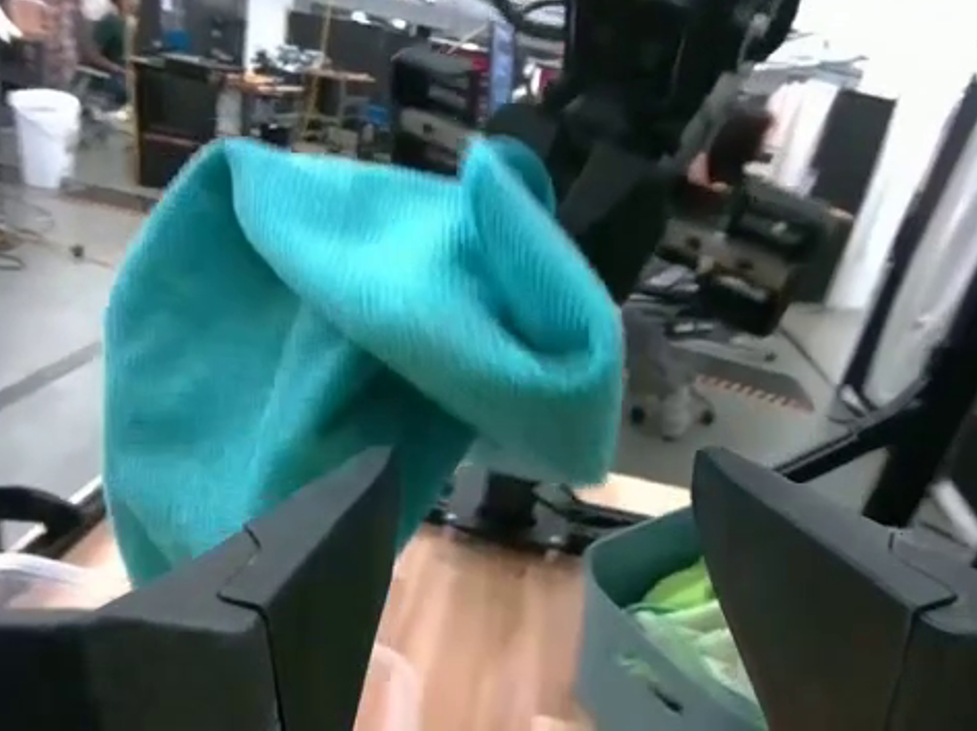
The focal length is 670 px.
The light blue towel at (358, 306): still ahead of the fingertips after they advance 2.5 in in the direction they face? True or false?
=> false
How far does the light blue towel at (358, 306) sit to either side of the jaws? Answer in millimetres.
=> left by 39
